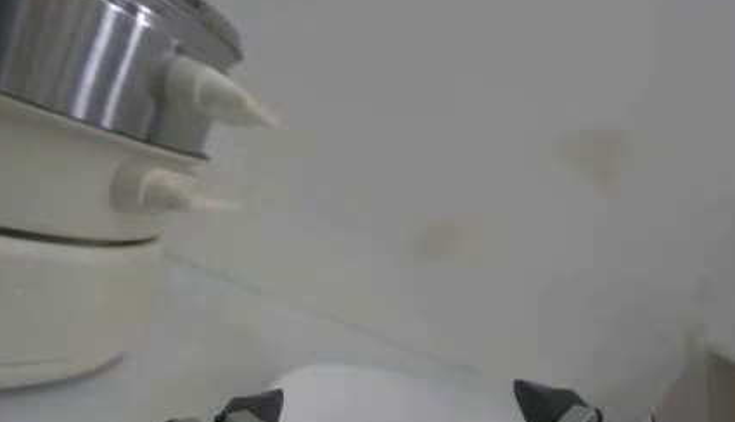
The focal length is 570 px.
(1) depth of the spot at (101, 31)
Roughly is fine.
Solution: 11 in
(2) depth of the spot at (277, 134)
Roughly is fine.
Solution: 28 in
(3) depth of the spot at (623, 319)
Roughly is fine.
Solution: 29 in
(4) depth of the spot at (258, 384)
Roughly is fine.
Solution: 17 in
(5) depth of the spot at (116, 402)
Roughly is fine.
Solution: 13 in
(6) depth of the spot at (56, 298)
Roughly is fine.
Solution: 11 in
